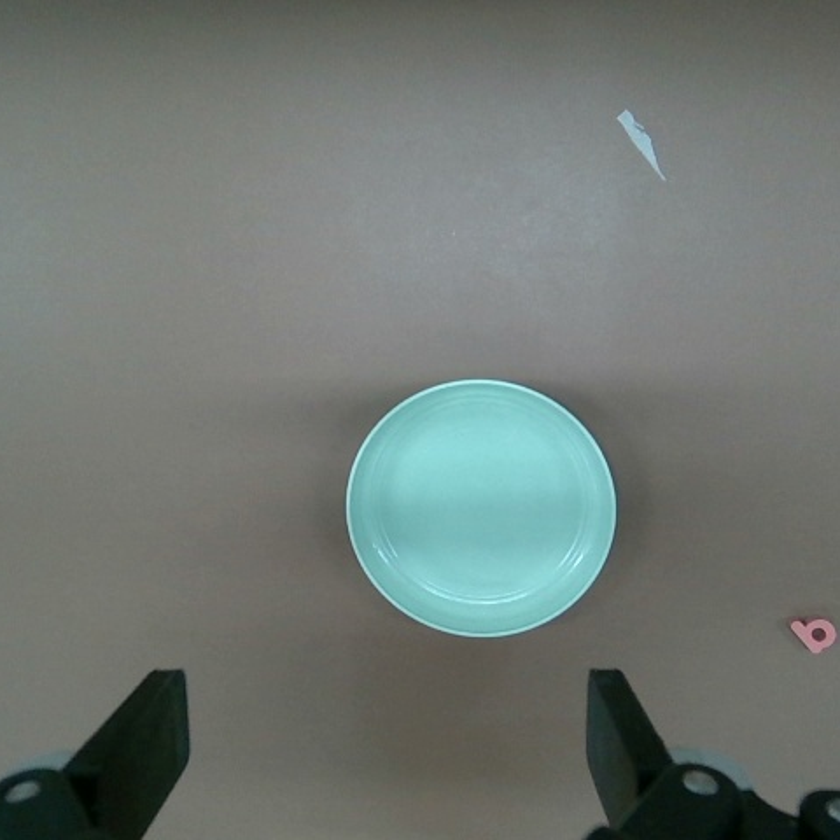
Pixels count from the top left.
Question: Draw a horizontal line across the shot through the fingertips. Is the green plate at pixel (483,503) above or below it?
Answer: above

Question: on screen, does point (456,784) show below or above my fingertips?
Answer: below

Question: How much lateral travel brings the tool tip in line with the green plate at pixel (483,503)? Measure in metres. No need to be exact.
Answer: right 0.05 metres

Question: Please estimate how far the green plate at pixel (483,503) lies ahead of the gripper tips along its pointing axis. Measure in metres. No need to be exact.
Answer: about 0.36 metres

